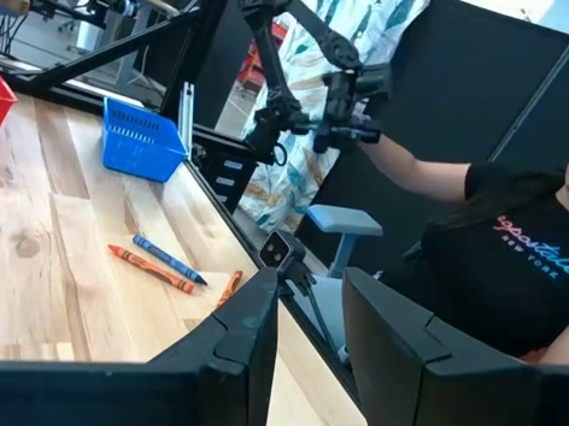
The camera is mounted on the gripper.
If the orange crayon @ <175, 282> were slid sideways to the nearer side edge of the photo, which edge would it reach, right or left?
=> Left.
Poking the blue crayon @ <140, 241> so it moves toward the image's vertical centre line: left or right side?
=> Left.
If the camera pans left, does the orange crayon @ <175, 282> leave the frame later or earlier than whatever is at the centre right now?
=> Later.
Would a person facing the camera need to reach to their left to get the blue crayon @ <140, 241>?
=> No.
